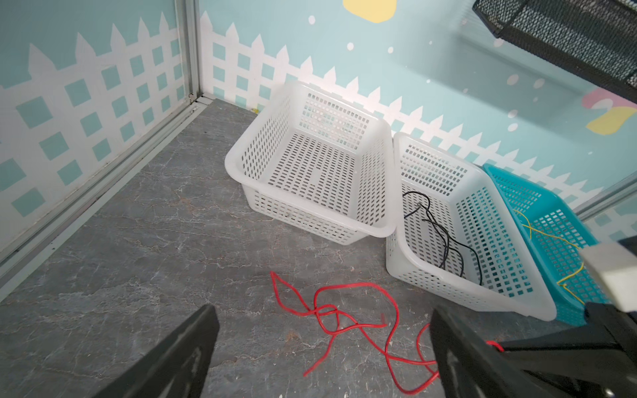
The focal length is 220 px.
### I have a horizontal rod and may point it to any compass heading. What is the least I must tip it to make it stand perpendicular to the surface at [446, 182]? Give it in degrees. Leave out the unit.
13

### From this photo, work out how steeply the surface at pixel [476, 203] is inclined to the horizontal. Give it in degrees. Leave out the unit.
76

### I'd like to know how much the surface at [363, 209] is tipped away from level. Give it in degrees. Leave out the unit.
77

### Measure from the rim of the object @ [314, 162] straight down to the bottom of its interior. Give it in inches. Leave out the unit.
4.0

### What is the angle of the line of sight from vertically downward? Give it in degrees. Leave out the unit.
45

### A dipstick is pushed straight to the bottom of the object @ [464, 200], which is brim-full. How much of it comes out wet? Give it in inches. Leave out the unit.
4.0

